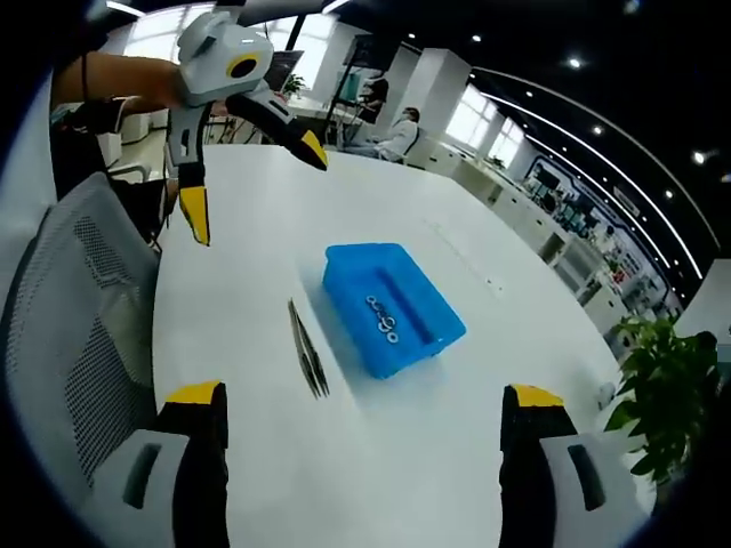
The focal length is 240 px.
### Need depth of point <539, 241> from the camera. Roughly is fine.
Roughly 204 cm.

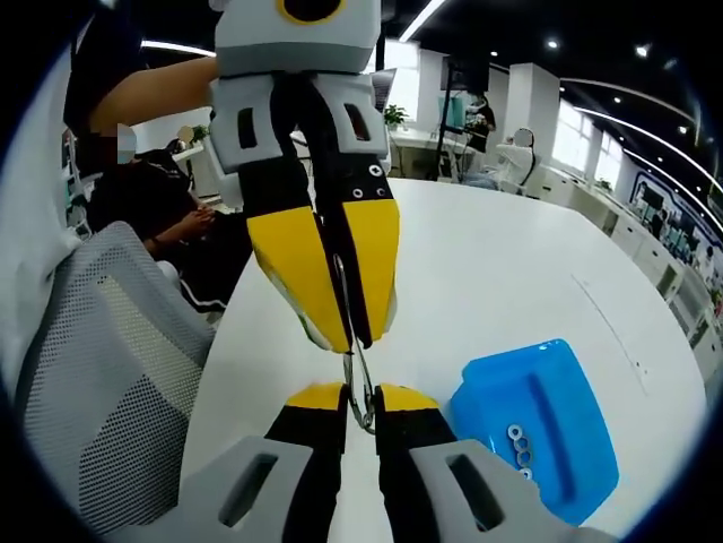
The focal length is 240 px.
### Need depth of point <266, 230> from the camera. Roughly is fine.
Roughly 7 cm.

